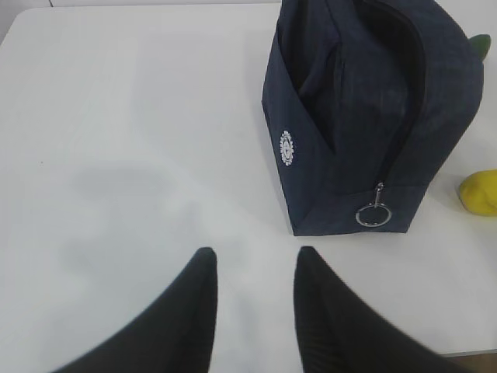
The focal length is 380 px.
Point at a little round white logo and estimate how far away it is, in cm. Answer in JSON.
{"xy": [287, 147], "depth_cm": 35.8}
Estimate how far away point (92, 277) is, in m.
0.34
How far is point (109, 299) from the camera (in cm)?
33.1
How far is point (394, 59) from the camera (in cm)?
26.4
